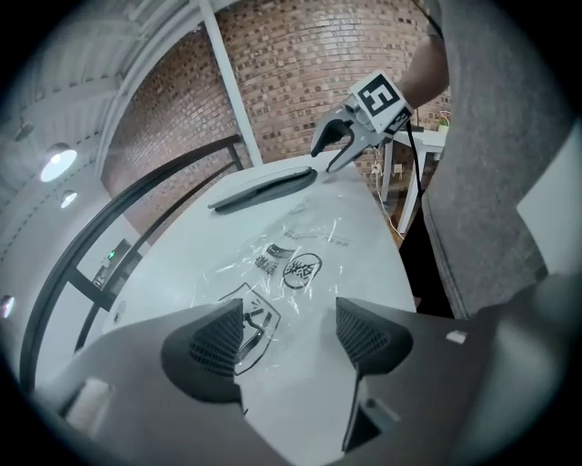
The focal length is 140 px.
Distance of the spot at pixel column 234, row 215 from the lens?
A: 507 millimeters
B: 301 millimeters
B
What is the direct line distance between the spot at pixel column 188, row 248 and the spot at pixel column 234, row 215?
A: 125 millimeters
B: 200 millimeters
A
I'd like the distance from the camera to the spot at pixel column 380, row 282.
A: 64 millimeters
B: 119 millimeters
B
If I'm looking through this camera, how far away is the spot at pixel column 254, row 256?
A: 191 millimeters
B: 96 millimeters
A
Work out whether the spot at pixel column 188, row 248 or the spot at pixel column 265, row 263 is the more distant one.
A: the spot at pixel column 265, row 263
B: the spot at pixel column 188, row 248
B
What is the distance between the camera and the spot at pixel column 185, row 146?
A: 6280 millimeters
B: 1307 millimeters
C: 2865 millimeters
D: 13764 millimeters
B
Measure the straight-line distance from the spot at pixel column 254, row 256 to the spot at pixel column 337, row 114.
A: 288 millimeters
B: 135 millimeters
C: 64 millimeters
A
